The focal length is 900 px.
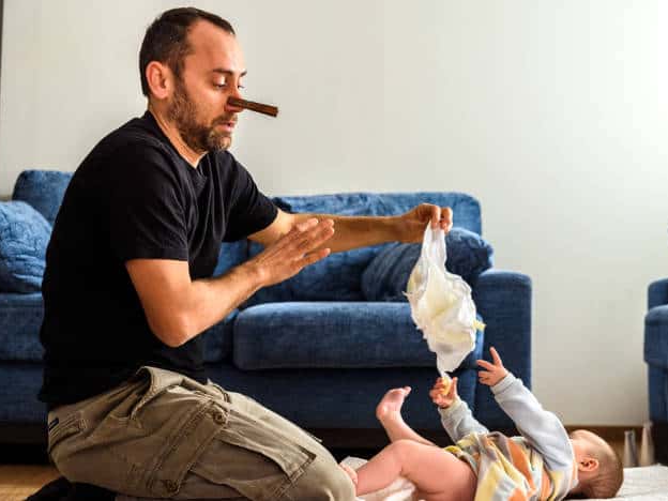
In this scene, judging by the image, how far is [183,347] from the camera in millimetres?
1726

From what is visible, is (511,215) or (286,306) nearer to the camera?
(286,306)

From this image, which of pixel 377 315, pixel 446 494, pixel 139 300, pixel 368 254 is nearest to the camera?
pixel 139 300

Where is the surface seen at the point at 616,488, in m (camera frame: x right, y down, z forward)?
(0.72, 0.61, 2.28)

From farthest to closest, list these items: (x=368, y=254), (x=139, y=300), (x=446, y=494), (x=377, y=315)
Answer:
(x=368, y=254) > (x=377, y=315) > (x=446, y=494) > (x=139, y=300)

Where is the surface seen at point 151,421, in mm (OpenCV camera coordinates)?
(-312, 292, 1541)

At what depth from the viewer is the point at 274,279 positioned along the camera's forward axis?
171 centimetres

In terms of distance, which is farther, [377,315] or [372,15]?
[372,15]

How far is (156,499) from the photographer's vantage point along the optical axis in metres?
1.56

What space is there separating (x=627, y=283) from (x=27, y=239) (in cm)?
253

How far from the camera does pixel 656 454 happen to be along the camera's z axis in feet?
9.78

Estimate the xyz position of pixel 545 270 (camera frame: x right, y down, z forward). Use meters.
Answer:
(0.95, 0.09, 4.01)

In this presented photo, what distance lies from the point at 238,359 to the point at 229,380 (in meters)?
0.09

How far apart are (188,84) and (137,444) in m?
0.70

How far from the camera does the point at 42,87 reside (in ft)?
13.6

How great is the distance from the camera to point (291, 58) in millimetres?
4121

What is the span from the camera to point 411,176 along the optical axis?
4.08 meters

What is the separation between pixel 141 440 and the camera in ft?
5.05

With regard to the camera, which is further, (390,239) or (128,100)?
(128,100)

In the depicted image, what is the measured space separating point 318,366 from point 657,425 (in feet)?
3.84

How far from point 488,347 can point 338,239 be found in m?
1.00

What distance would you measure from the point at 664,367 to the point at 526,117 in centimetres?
154

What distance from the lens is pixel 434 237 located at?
2141mm
